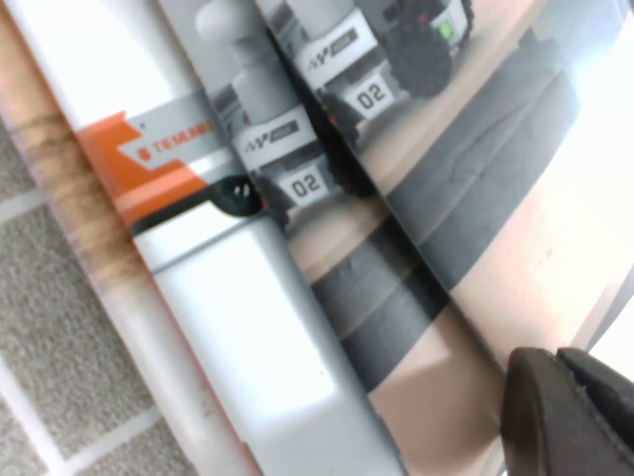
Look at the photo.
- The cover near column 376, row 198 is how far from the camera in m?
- 0.114 m
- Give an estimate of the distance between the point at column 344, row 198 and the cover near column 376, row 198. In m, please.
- 0.008 m
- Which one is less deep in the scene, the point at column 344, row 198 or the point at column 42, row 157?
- the point at column 42, row 157
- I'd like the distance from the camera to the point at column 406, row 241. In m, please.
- 0.118 m
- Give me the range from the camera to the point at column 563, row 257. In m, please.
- 0.130 m
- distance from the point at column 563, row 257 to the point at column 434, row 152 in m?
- 0.040 m
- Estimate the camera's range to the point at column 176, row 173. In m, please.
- 0.096 m
